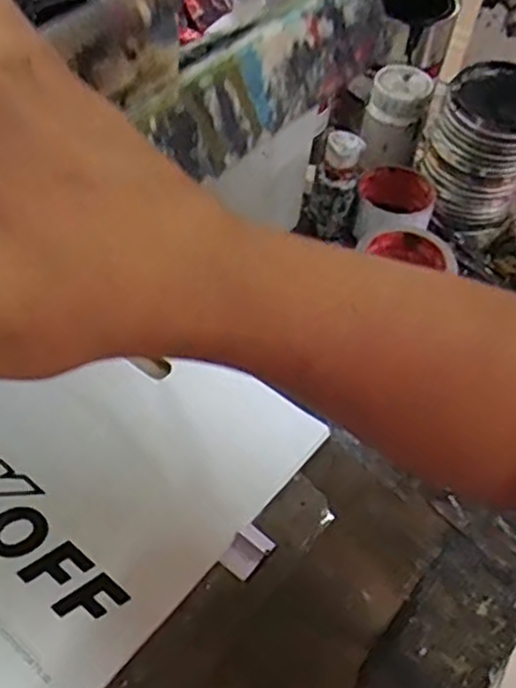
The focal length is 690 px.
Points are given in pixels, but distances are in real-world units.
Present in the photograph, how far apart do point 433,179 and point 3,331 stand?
0.61 m

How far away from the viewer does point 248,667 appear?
48.5 centimetres

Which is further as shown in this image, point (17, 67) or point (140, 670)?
point (140, 670)

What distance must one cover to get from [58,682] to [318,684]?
184mm

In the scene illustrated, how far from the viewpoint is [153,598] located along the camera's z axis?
0.51 m

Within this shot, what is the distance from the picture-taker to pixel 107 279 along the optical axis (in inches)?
7.61

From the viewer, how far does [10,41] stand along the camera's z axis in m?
0.20

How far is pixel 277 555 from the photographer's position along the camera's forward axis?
0.53 m

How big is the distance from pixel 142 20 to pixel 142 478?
0.39 metres

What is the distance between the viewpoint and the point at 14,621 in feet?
1.58

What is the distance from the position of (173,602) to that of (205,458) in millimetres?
120

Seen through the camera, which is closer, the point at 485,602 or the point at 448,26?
the point at 485,602

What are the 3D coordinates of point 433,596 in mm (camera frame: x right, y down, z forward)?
(134, 194, 527)

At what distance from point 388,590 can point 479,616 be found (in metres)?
0.07

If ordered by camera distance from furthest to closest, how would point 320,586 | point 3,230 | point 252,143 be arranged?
point 320,586
point 252,143
point 3,230

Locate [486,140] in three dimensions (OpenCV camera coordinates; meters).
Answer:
(0.210, -0.187, 0.662)

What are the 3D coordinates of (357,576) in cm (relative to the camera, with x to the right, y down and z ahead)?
(7.7, 18.1, 53.1)

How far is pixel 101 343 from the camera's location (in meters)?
0.20

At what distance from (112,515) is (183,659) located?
12.4 centimetres

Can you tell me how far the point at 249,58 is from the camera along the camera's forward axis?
28.2 cm

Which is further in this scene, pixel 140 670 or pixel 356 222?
pixel 356 222

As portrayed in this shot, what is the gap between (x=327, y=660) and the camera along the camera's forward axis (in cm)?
49.3

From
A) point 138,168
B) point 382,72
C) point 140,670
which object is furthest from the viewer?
point 382,72
